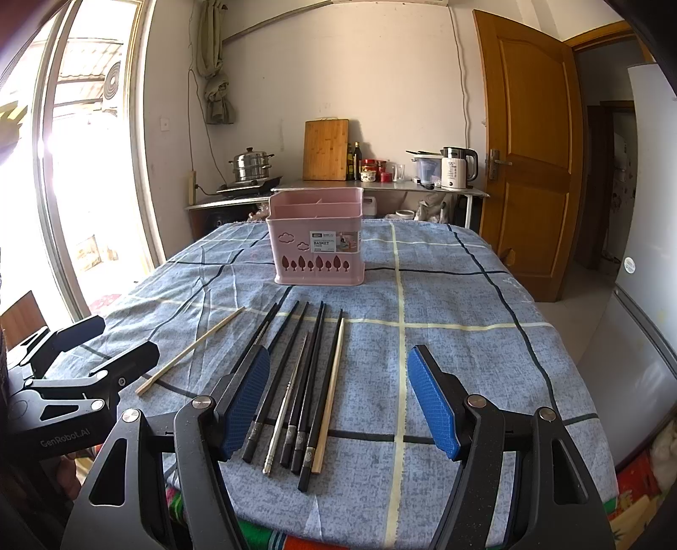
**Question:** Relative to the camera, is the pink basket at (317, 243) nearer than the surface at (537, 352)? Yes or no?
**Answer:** No.

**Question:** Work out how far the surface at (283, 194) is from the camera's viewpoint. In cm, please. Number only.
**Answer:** 43.7

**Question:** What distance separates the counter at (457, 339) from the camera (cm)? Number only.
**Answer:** 27.6

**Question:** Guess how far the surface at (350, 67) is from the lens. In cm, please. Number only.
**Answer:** 132.6

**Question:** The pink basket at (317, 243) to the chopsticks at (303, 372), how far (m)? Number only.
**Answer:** 0.204

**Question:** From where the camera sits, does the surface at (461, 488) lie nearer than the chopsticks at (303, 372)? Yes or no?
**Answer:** Yes.

